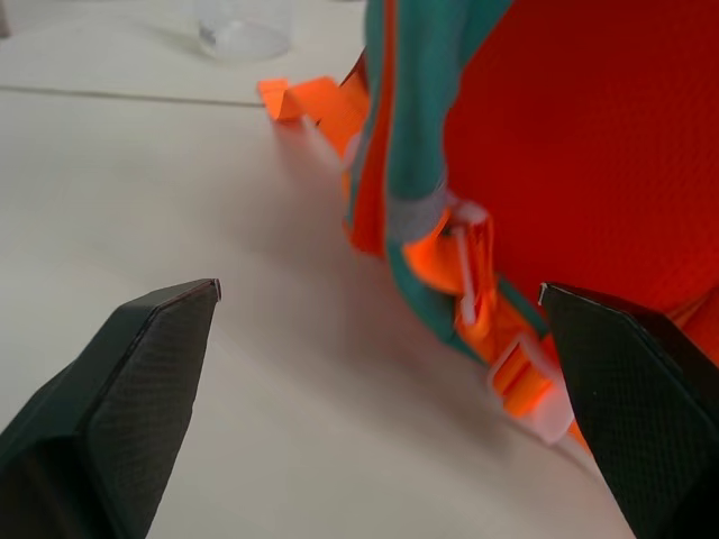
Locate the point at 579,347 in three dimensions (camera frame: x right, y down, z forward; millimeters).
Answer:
(44, 15, 86)

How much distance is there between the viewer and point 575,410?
8.6 centimetres

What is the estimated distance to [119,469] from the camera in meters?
0.060

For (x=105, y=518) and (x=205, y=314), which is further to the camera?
(x=205, y=314)

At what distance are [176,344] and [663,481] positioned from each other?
0.078 meters

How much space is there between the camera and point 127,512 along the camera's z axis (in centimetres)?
6.2

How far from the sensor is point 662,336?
69 mm

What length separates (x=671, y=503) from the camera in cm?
6.1

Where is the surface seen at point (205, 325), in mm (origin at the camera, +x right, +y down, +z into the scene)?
(-32, 12, 96)

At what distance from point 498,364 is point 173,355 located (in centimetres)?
12.8

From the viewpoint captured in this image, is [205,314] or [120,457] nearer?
[120,457]

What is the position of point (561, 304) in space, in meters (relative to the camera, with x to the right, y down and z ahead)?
(0.045, 0.008, 0.095)

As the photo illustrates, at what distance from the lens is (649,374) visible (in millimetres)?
65

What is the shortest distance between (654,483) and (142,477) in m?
0.075

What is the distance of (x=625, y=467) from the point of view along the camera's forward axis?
0.229ft

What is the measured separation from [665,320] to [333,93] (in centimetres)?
21.5

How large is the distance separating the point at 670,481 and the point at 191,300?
0.274 feet

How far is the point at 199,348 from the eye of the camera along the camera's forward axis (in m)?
0.090

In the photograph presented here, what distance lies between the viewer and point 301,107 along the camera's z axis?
0.810ft

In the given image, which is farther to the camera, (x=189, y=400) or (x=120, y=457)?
(x=189, y=400)

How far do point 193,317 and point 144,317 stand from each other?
0.016 meters
